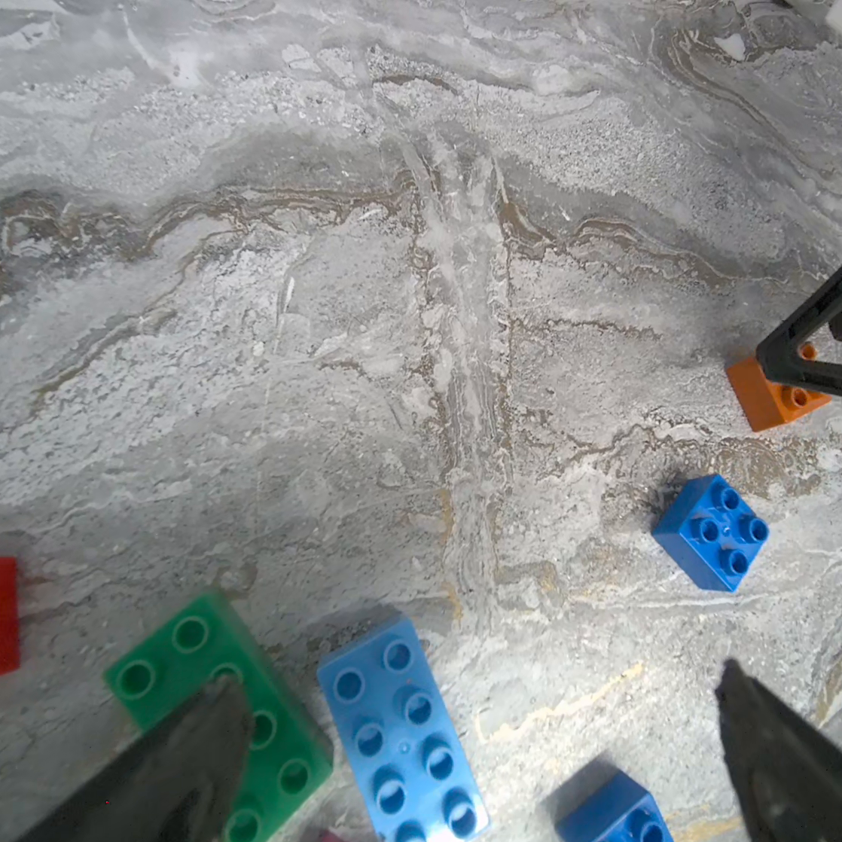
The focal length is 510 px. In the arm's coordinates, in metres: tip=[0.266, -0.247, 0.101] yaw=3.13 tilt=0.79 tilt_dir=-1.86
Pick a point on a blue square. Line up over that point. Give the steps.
Blue square: pixel (623, 840)
Going straight down, the gripper lands at: (423, 657)
Offset right in the image ~ 0.069 m
Offset up in the image ~ -0.055 m
Image right, in the arm's axes = (cos(yaw), sin(yaw)) = (cos(3.13), sin(3.13)) = (-1.000, 0.012)
Image up, in the arm's axes = (-sin(yaw), cos(yaw)) = (-0.012, -1.000)
Move = offset right * image right + offset up * image up = 0.069 * (-1.000, 0.012) + (-0.055) * (-0.012, -1.000) = (-0.068, 0.056) m
Target = tip + move = (0.266, -0.247) + (-0.068, 0.056) = (0.198, -0.191) m
Distance to move = sqrt((-0.068)**2 + 0.056**2) = 0.088 m
Lined up before the move (within 0.02 m)? 0.088 >= 0.02, so no
